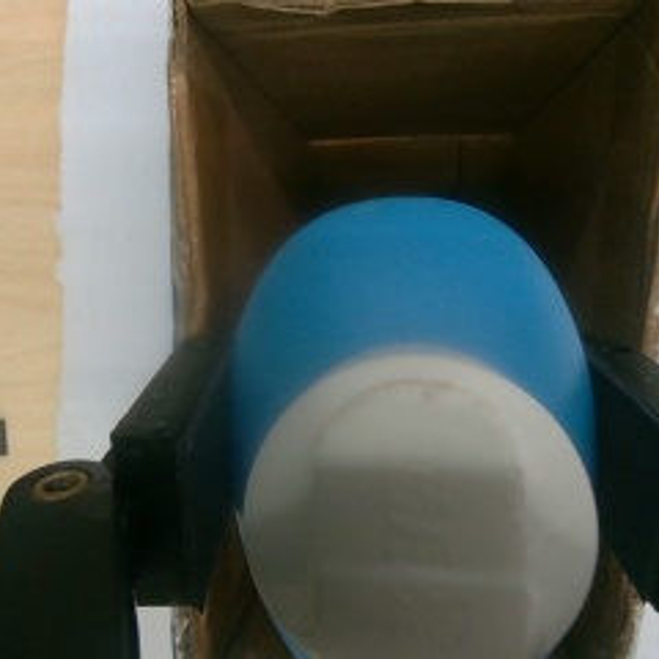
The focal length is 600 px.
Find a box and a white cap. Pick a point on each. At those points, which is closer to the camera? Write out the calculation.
Box: at (509, 105), depth ~ 19.5 cm
White cap: at (418, 520), depth ~ 6.2 cm
Compare the depths: 6.2 < 19.5
Answer: white cap
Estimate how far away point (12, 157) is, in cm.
31.4
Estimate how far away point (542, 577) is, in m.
0.063
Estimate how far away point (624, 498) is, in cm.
8.0
